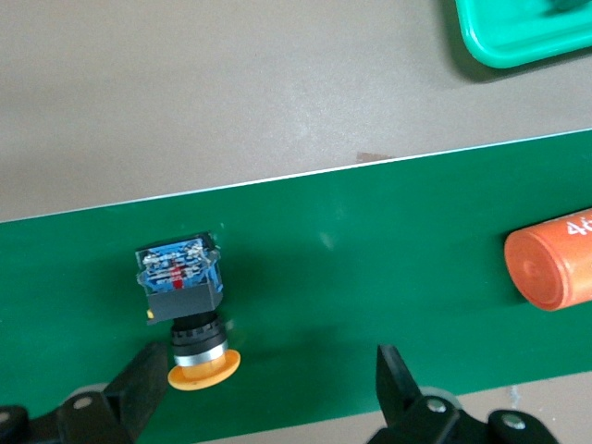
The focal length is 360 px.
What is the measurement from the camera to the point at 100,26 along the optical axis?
25.8 centimetres

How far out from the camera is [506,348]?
21.7cm

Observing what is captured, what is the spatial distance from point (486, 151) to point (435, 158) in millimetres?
30

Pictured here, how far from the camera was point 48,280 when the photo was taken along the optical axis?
203 mm

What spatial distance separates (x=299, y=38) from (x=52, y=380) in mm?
278

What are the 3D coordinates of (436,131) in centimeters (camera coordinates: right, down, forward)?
(10.6, -7.1, 27.5)

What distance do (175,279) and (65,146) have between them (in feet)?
0.555

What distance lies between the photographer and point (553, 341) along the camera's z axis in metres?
0.218

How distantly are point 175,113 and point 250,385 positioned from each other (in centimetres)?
19.7

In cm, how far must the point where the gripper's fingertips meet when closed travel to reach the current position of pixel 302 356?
5.5

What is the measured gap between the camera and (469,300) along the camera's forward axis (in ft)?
0.702

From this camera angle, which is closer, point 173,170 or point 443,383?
point 443,383

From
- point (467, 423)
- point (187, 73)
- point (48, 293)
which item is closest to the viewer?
point (467, 423)

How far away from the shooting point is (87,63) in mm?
260

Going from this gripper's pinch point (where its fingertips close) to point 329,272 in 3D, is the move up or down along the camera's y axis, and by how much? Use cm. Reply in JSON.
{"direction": "up", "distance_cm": 3.1}

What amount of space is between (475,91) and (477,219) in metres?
0.122

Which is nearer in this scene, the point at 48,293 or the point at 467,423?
the point at 467,423

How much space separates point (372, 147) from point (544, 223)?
12.5cm

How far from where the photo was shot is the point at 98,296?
8.08 inches

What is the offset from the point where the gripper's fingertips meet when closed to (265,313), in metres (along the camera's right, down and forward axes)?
(-0.009, -0.007, 0.046)

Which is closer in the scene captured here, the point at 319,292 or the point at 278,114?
the point at 319,292

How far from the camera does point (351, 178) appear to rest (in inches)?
8.06

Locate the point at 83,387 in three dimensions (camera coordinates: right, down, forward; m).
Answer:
(-0.127, 0.097, 0.210)

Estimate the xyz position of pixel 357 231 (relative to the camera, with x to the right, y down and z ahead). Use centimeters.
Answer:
(3.4, 0.5, 20.8)

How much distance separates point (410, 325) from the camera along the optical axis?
214 millimetres

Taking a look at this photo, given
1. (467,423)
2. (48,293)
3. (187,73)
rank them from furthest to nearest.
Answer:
(187,73), (48,293), (467,423)

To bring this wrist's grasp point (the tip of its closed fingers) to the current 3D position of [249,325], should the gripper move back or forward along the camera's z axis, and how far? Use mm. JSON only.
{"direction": "forward", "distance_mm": 47}
